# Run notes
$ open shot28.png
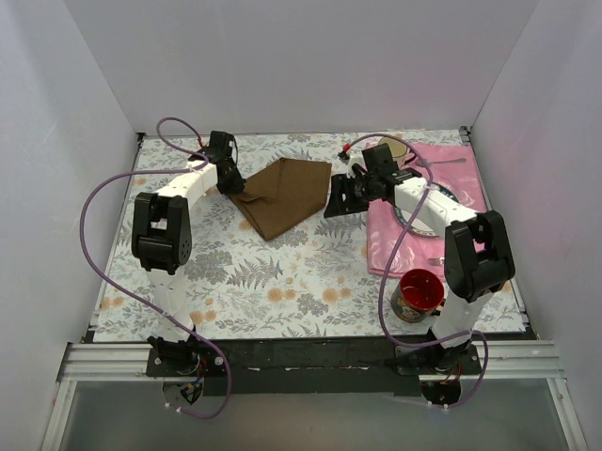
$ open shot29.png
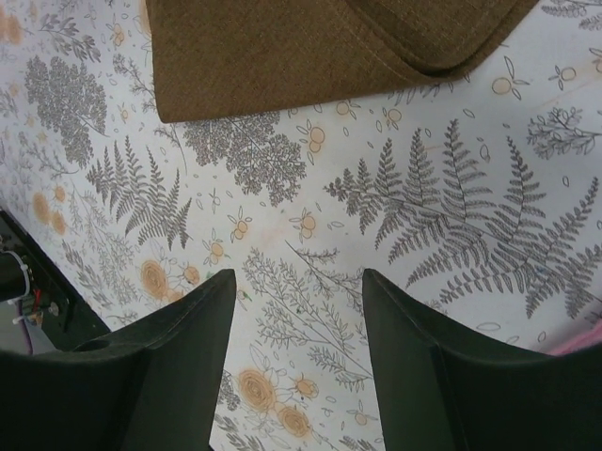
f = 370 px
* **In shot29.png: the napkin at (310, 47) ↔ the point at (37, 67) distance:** 348mm.
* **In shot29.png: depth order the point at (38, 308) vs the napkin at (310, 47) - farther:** The point at (38, 308).
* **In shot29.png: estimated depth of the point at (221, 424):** 357mm.
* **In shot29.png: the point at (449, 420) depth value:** 63mm.
